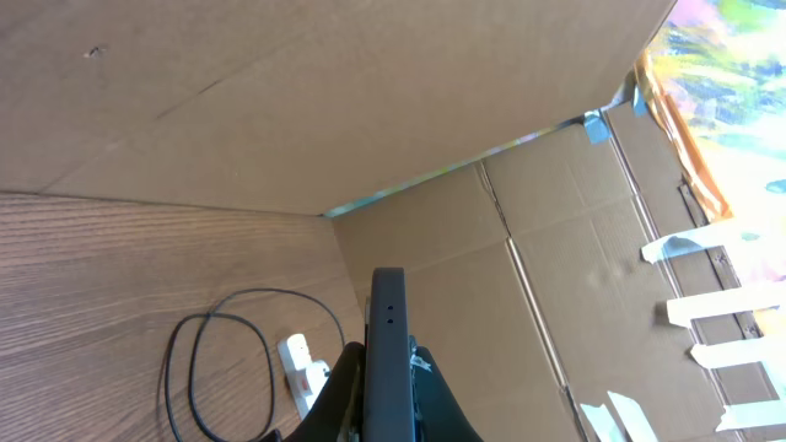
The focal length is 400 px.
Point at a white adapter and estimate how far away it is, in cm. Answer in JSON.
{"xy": [307, 373], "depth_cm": 69.2}
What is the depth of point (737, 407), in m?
0.862
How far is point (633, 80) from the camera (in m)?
0.936
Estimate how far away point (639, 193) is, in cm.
92.7
